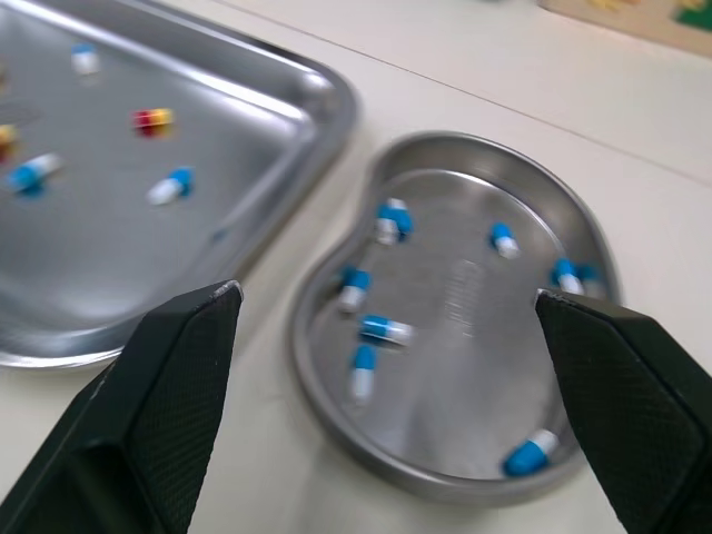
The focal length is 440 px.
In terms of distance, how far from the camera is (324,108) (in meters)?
0.248

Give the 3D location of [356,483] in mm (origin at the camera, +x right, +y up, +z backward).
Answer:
(1, -67, -137)

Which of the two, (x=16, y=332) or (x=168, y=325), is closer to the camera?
(x=168, y=325)

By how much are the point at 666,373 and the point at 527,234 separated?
0.569 ft

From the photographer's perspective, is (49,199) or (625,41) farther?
(625,41)

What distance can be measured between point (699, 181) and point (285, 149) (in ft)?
0.947

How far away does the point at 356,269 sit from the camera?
0.585ft

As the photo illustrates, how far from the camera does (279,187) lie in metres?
0.195

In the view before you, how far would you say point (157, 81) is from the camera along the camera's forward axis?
26.0cm

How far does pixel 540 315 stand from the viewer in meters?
0.100

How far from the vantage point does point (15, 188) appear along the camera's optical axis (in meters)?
0.190

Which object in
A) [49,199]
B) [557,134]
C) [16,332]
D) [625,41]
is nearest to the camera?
[16,332]

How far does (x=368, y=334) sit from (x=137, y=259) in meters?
0.101

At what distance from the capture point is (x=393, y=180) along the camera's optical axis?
0.721 feet

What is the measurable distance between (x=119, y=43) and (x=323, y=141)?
0.539 ft

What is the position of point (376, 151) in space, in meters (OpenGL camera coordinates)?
(0.013, 0.070, -0.246)

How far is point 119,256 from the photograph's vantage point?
17.7 centimetres

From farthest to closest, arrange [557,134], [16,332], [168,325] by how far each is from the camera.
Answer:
1. [557,134]
2. [16,332]
3. [168,325]

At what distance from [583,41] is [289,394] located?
44.0 centimetres

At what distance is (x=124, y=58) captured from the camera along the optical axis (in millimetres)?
267

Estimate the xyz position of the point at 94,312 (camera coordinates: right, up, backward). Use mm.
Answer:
(-97, -14, -159)

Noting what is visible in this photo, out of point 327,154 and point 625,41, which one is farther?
point 625,41

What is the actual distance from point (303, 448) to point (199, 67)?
0.768 feet
